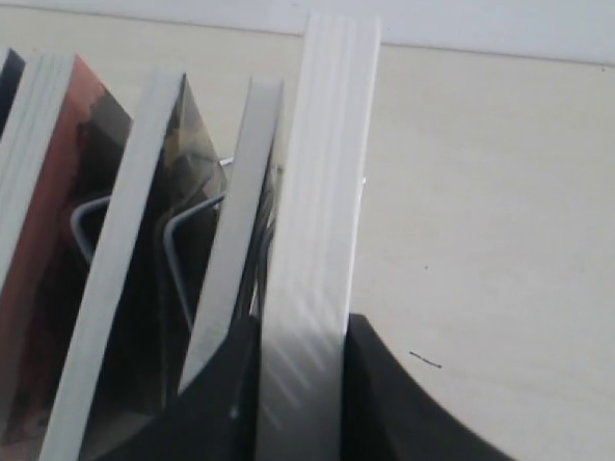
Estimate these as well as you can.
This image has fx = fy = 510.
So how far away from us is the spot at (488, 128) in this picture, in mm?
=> 381 millimetres
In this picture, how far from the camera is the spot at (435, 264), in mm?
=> 361 millimetres
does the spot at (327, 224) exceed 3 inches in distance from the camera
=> Yes
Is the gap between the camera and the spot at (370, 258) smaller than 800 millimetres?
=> Yes
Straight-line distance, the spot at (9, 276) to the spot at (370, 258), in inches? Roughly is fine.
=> 10 inches
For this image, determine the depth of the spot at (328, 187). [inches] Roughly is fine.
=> 4 inches
